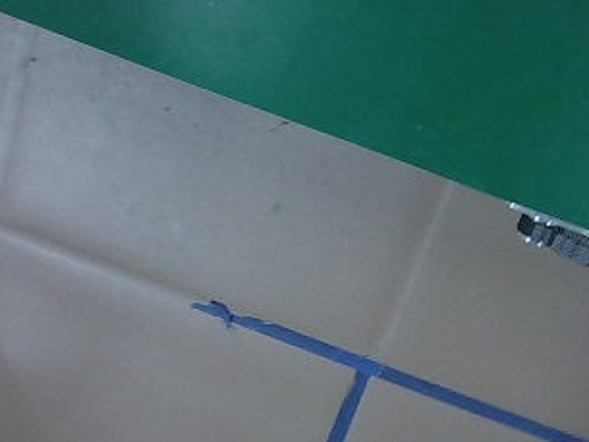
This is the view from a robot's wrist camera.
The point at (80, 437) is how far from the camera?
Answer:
It's roughly 61.9 cm from the lens.
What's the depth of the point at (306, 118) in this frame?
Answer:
Approximately 41.9 cm.
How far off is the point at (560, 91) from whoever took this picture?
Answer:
Depth: 38.6 cm.
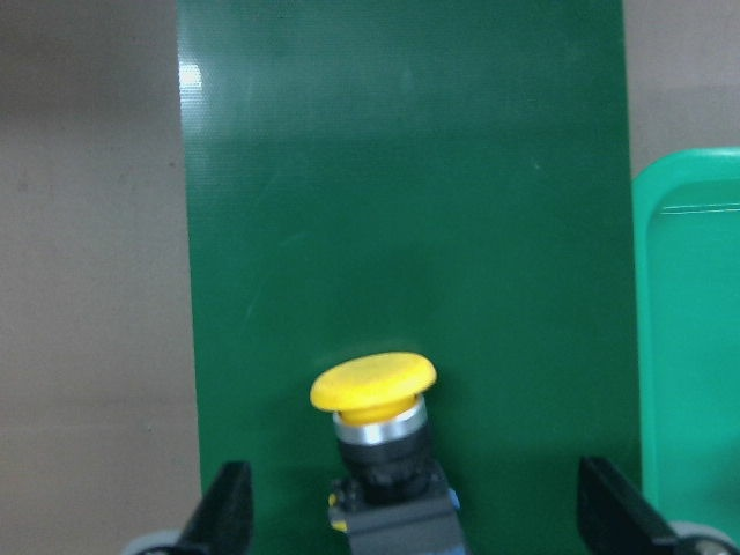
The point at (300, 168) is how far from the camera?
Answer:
It's roughly 17.4 cm from the lens.
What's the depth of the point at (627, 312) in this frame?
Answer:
Approximately 17.6 cm.
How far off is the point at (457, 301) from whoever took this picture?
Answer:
Depth: 17.7 cm.
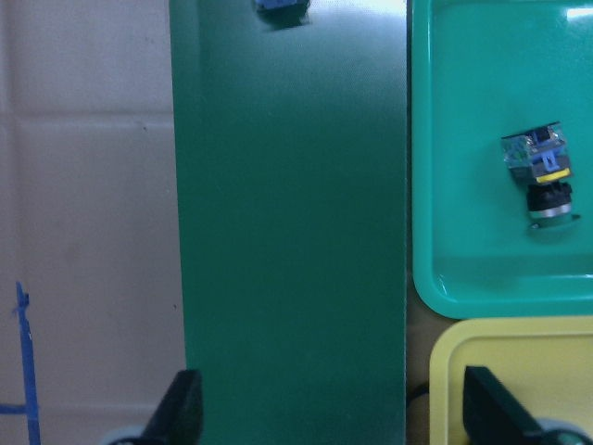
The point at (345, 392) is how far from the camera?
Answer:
It's roughly 29.1 cm from the lens.
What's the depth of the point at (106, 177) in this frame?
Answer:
Approximately 35.1 cm.
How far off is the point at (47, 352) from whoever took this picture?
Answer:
Depth: 36.8 cm.
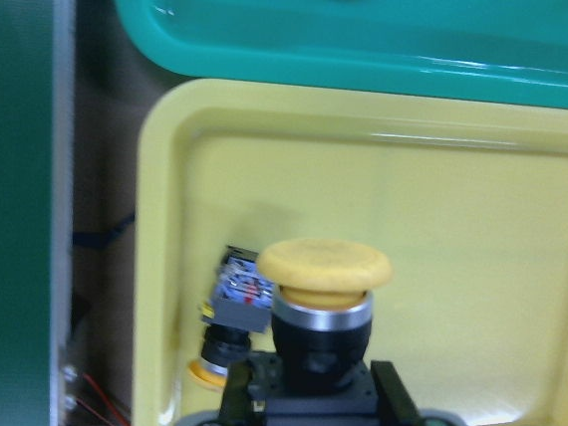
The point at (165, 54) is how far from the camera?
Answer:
It's roughly 21.9 cm from the lens.
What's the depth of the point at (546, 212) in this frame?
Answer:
Approximately 31.7 cm.
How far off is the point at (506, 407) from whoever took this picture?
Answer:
Depth: 34.3 cm.
